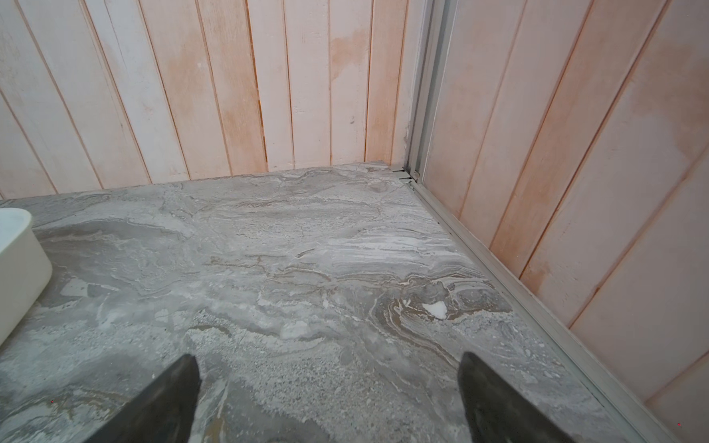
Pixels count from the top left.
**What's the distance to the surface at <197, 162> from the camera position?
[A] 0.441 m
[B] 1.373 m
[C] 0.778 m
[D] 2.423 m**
[A] 0.441 m

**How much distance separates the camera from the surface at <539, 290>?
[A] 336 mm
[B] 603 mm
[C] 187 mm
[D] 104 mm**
[A] 336 mm

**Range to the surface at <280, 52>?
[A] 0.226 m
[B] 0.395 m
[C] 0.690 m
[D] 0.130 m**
[B] 0.395 m

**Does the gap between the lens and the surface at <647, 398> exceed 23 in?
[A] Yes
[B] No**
[B] No

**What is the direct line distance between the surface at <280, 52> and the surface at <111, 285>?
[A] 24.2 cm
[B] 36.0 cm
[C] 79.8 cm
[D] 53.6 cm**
[B] 36.0 cm

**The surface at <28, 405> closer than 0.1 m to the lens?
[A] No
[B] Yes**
[A] No

